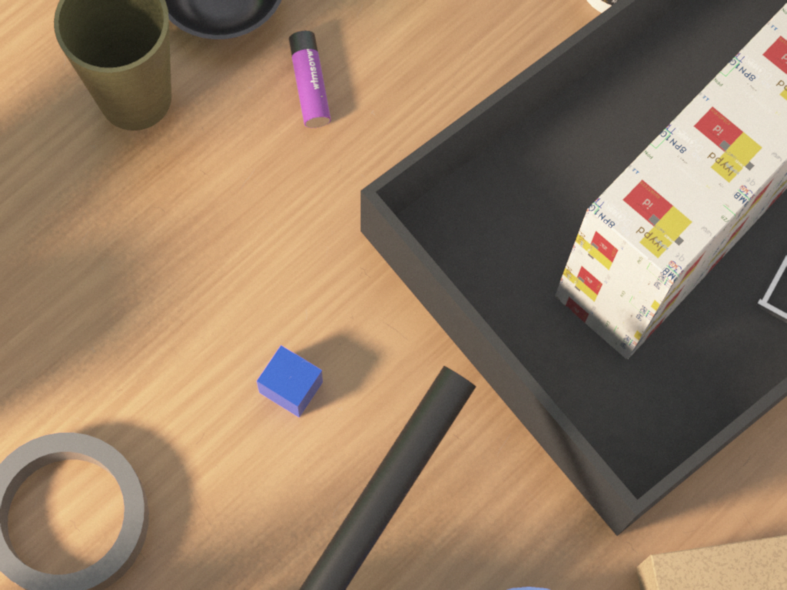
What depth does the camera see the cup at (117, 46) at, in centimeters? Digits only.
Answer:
108.3
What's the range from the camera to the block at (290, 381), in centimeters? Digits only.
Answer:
101.7
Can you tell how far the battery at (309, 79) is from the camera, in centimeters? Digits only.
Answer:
109.3
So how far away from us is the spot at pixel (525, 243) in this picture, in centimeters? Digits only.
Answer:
107.6
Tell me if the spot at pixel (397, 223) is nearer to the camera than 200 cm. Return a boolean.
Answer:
true
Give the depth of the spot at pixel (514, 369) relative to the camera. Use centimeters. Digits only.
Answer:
97.5
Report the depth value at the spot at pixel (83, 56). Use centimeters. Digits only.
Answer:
105.4
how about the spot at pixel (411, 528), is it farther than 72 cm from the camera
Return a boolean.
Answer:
true
